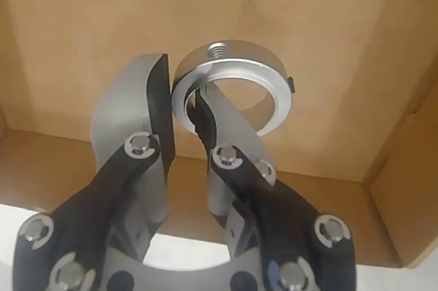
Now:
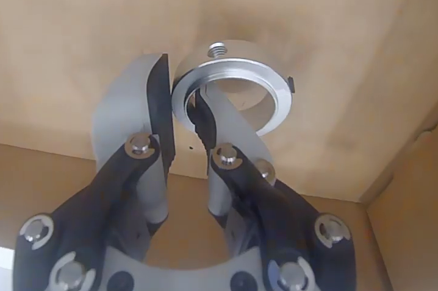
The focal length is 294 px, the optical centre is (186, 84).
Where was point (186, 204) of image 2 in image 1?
hidden
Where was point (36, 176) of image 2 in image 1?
[87, 163]
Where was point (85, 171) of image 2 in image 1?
hidden
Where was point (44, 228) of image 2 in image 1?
on the gripper
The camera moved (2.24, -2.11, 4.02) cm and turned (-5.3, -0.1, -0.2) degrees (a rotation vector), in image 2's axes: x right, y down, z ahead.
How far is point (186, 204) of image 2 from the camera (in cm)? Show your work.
Match in image 1: hidden, so can't triangulate
Depth by eye ≈ 18.4 cm
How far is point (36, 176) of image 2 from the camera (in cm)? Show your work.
Match in image 1: (87, 163)
Lens distortion: small
With the camera's turn undone = (87, 163) rotated by (5.3, 0.1, 0.2) degrees = (89, 134)
Disparity in x = 89 − 36 = 53 px
Pixels from centre = 89 − 186 = -97 px
Depth = (focal length × move right − pixels from centre × move ahead) ÷ disparity = (294 × 2.24 − (-97) × 4.02) ÷ 53 = (658.56 − (-389.94)) ÷ 53 = 1048.5 ÷ 53 = 19.8 cm
